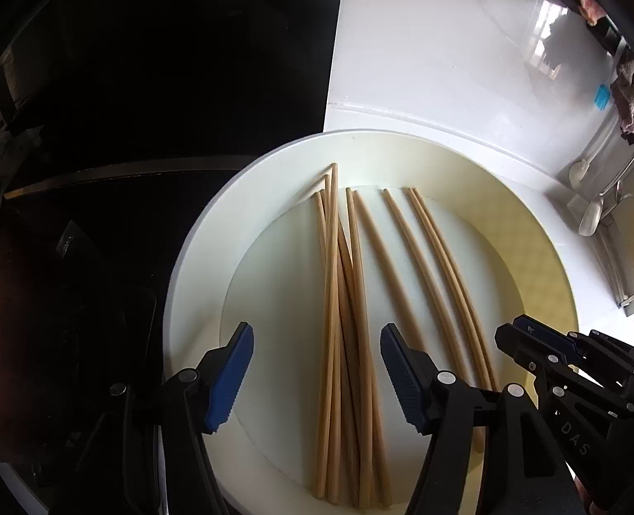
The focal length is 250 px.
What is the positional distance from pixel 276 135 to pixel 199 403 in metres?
0.238

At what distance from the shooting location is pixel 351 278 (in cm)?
17.3

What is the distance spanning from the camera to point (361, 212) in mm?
209

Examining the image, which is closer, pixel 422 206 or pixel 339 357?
pixel 339 357

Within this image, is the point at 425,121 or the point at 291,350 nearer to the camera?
the point at 291,350

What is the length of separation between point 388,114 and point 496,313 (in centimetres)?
26.3

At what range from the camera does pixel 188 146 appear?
0.237 meters

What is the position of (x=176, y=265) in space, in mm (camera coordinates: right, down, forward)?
(-70, 4, 112)

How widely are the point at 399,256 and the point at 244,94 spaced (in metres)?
0.197

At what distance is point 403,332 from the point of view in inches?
6.48

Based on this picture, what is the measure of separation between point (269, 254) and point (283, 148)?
0.250 ft

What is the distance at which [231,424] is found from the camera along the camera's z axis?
115 millimetres

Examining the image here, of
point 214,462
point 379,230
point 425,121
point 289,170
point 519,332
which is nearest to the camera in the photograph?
point 214,462

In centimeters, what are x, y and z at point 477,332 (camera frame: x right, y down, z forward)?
(12.7, 5.8, 16.5)

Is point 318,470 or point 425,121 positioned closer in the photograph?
point 318,470

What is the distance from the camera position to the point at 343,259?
0.181m

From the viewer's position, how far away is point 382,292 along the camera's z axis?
0.581 ft

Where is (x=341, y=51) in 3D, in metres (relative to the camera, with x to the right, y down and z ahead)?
(0.027, -0.230, 0.214)

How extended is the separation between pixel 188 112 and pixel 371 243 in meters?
0.217

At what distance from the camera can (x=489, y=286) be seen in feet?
0.619

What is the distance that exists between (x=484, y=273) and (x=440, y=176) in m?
0.098

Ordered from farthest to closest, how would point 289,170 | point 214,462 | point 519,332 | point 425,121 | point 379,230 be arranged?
point 425,121 > point 379,230 > point 289,170 > point 519,332 > point 214,462

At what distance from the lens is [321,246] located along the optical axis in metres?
0.187
